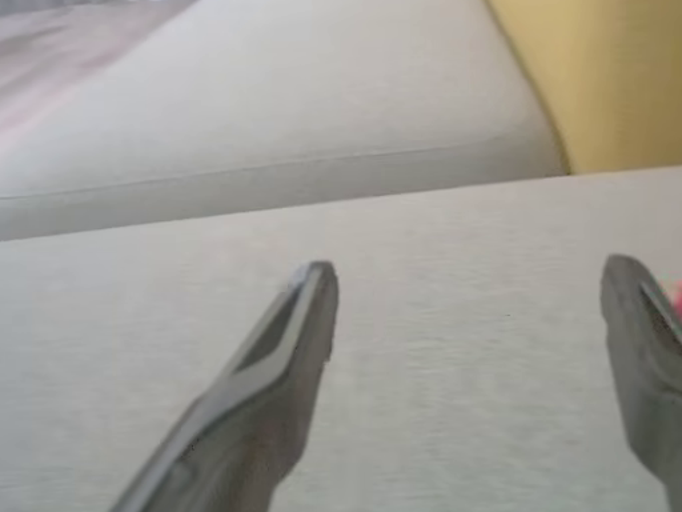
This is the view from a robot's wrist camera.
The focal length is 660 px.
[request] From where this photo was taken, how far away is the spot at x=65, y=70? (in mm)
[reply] Maybe 2518 mm.
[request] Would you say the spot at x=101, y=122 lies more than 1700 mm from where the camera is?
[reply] Nope
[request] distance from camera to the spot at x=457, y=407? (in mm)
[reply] Somewhere near 235 mm.
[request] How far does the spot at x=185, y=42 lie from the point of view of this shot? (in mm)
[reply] The depth is 921 mm.
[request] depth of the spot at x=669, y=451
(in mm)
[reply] Approximately 75 mm.
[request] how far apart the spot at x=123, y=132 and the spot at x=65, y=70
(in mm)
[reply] Roughly 2081 mm.
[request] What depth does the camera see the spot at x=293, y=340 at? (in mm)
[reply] Approximately 94 mm.
